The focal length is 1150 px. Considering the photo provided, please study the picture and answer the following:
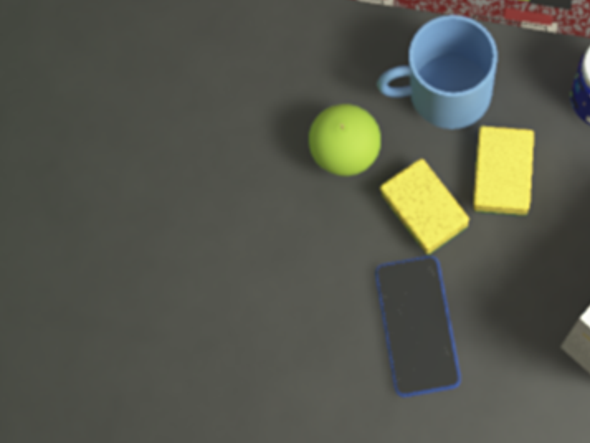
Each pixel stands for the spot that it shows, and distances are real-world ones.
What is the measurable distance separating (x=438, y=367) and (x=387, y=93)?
11.98 inches

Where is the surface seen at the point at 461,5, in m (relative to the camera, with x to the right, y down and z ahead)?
(0.332, -0.432, 2.276)

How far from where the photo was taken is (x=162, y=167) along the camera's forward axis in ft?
4.284

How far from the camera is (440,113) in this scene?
1244mm

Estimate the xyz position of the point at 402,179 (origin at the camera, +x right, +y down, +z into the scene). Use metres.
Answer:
(0.115, -0.046, 1.238)

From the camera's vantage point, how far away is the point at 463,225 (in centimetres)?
122.8

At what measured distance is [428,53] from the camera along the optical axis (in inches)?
50.53

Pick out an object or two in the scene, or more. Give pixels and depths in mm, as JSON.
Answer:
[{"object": "mug", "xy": [448, 68], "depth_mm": 1299}, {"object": "phone", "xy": [417, 326], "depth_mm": 1217}]

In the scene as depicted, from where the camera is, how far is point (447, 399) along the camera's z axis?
1201 mm

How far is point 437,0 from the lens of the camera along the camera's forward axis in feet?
7.495

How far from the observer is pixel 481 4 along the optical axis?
2.273m

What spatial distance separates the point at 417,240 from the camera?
123.8 centimetres
